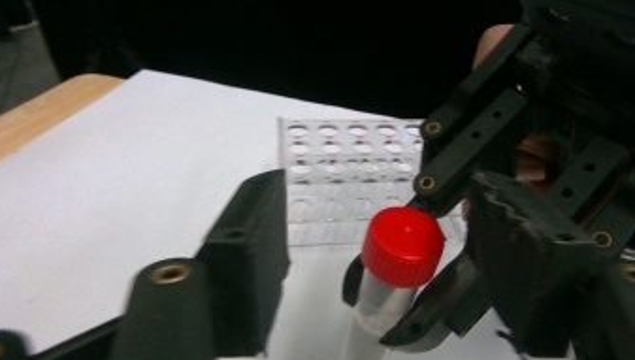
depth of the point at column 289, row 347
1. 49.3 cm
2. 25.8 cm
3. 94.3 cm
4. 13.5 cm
2
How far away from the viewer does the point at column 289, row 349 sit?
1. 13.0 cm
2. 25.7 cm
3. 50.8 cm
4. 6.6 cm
2
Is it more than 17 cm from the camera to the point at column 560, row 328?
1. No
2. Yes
1
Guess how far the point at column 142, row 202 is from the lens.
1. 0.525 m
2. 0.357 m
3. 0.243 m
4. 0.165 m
2
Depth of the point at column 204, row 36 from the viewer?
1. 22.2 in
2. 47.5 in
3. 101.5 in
2
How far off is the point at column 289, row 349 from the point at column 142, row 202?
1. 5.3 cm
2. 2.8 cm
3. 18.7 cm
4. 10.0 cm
3
